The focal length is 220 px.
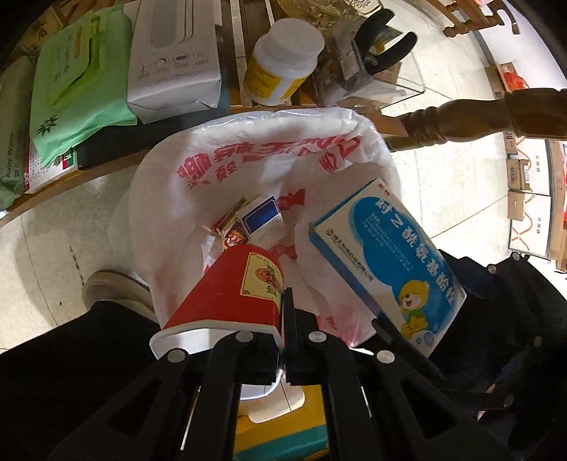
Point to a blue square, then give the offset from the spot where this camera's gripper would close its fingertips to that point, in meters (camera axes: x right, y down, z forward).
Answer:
[262, 222], offset (-0.027, -0.060, 0.198)

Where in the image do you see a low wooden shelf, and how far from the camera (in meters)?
(106,167), 0.147 meters

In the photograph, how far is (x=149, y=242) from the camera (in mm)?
130

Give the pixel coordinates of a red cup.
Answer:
(234, 287)

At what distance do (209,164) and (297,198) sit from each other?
18.8 cm

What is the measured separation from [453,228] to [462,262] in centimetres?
72.9

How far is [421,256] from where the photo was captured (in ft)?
0.370

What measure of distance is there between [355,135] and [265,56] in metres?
0.105

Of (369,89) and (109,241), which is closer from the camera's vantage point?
(369,89)

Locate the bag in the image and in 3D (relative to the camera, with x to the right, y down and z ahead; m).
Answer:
(248, 156), at (-0.031, -0.079, 0.196)

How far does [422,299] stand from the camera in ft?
0.346

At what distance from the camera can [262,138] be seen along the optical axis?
0.157m

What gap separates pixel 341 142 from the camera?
0.619ft

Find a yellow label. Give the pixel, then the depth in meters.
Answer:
[265,82], 0.138 meters

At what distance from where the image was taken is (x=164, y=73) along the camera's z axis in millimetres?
94

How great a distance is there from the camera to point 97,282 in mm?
261

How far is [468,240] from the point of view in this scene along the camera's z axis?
27.18 inches

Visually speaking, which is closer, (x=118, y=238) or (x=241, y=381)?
(x=241, y=381)

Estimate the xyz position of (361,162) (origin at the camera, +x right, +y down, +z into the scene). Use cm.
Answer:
(7.8, -7.5, 19.3)

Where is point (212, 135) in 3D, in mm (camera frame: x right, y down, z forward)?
(-47, -72, 133)

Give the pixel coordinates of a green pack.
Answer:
(74, 82)

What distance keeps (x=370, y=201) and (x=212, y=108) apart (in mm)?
141

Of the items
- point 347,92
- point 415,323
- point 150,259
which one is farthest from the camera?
point 347,92
